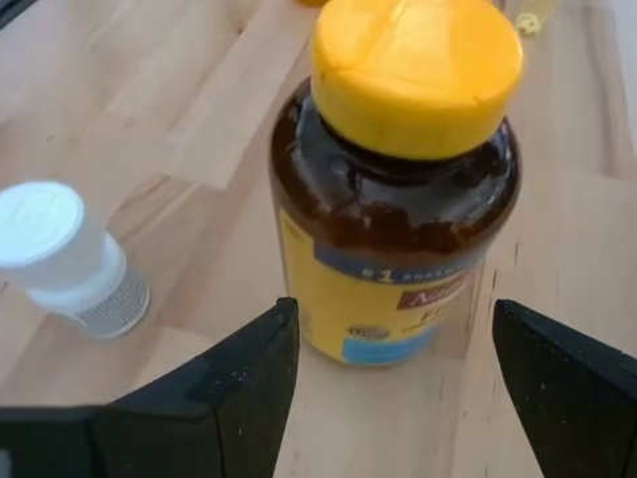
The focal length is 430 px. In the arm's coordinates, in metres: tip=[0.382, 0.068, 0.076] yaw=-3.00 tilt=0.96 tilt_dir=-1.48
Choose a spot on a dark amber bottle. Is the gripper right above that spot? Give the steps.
Dark amber bottle: pixel (398, 252)
Going straight down, the gripper lands at: (369, 402)
Offset right in the image ≈ -0.002 m
Offset up in the image ≈ 0.011 m
Image right, in the arm's axes = (cos(yaw), sin(yaw)) = (cos(-3.00), sin(-3.00)) = (-0.990, -0.141)
Image up, in the arm's axes = (-sin(yaw), cos(yaw)) = (0.141, -0.990)
Move = offset right * image right + offset up * image up = -0.002 * (-0.990, -0.141) + 0.011 * (0.141, -0.990) = (0.004, -0.011) m
Goal = tip + move = (0.382, 0.068) + (0.004, -0.011) = (0.386, 0.057) m
Length of the move = sqrt(0.004^2 + (-0.011)^2) = 0.012 m
Lined up (within 0.02 m)? 0.012 < 0.02, so yes
